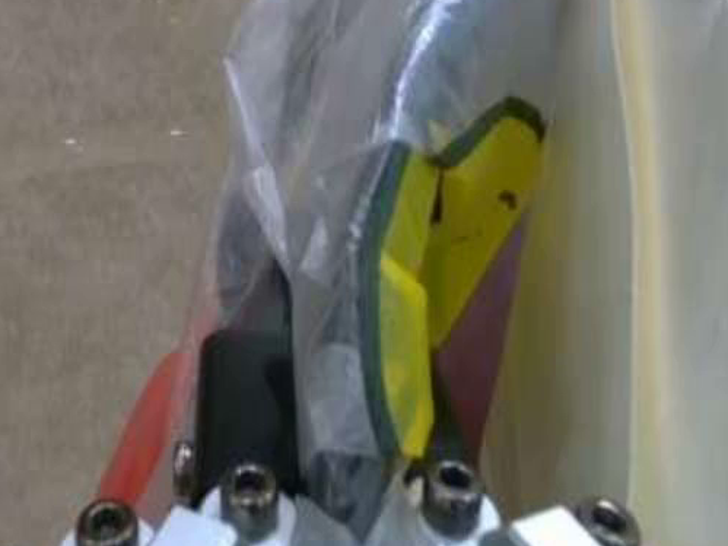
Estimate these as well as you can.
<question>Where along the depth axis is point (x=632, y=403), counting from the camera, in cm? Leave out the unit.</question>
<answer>14</answer>
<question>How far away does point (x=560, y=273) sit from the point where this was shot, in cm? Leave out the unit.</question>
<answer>15</answer>
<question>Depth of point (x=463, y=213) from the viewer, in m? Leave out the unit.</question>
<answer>0.14</answer>
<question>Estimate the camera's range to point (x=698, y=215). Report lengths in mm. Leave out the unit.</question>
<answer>137</answer>
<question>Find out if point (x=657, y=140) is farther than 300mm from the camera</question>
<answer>No</answer>
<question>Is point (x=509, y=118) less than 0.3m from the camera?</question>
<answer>Yes</answer>
